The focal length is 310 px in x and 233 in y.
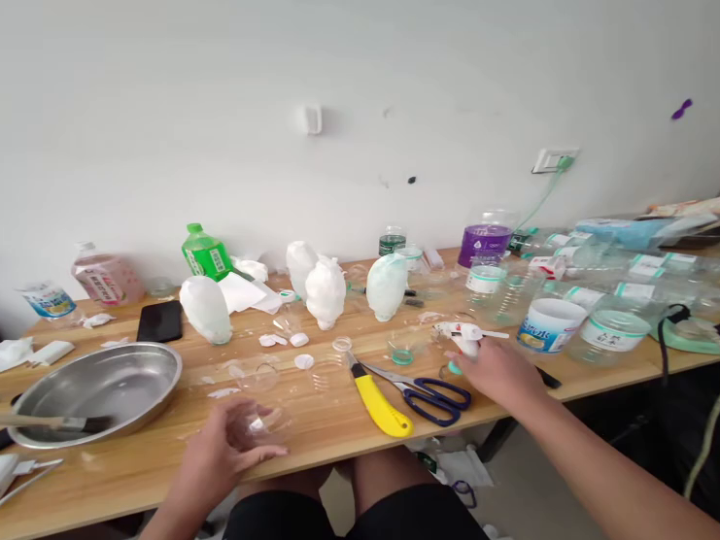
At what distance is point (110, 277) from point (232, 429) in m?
0.501

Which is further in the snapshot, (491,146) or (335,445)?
(491,146)

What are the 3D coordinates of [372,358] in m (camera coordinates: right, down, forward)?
(0.019, 0.190, 0.489)

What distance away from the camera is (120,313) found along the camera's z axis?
614 millimetres

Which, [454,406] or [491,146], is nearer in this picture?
[454,406]

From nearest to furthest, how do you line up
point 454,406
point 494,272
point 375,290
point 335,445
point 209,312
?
point 335,445 → point 454,406 → point 209,312 → point 375,290 → point 494,272

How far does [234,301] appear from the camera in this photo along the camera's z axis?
2.064 feet

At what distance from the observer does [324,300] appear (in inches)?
19.73

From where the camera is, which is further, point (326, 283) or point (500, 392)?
point (326, 283)

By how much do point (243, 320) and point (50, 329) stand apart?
15.66 inches

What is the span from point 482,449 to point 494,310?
2.322ft

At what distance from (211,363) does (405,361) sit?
31.7 cm

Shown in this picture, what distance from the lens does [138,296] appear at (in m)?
0.649

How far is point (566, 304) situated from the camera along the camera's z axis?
457mm

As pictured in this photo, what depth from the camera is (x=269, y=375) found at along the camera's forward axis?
441 millimetres

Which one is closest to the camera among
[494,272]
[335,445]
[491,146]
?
[335,445]

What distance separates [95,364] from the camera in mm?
403

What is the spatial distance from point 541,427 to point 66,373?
596mm

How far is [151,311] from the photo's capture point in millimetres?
723

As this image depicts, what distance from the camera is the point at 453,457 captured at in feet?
3.141

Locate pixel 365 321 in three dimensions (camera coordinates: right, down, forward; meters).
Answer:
(0.009, 0.134, 0.597)

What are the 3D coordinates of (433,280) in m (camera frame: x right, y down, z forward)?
(0.161, 0.034, 0.722)

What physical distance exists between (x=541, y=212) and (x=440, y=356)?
718mm
